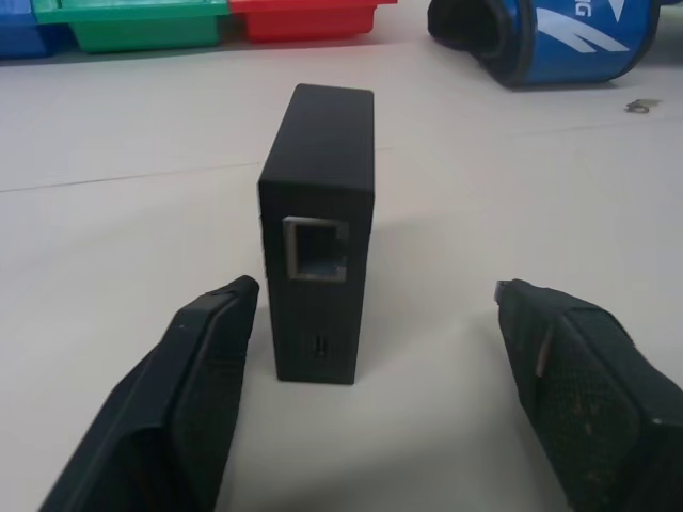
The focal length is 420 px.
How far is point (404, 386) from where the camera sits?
9.8 cm

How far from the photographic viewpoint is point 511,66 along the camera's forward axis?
24.0 cm

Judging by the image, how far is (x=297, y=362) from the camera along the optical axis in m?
0.09

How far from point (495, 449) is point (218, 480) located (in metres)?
0.06

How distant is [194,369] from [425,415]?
5.3 cm

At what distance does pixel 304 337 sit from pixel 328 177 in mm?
35

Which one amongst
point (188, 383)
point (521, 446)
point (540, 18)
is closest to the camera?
point (188, 383)

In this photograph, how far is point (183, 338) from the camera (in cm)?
6.9

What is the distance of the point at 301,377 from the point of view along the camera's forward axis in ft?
0.32

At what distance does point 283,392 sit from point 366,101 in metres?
0.07

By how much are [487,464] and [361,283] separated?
46 millimetres

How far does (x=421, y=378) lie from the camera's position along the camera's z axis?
0.327ft

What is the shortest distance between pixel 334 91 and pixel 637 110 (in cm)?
22.0

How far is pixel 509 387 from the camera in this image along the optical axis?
9.7 cm

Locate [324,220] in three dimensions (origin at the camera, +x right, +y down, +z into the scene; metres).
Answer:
(-0.003, -0.006, 0.073)

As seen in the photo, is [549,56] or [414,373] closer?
[414,373]

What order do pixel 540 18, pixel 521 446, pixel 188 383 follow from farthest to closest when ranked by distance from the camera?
pixel 540 18, pixel 521 446, pixel 188 383

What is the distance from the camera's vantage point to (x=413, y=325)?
0.360ft

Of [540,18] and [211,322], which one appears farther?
[540,18]

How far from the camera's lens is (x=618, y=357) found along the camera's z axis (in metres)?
0.06

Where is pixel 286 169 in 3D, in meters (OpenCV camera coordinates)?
(-0.009, -0.015, 0.073)

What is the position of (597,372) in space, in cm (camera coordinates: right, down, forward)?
(3.8, 1.7, 6.1)

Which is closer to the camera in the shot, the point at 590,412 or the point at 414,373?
the point at 590,412
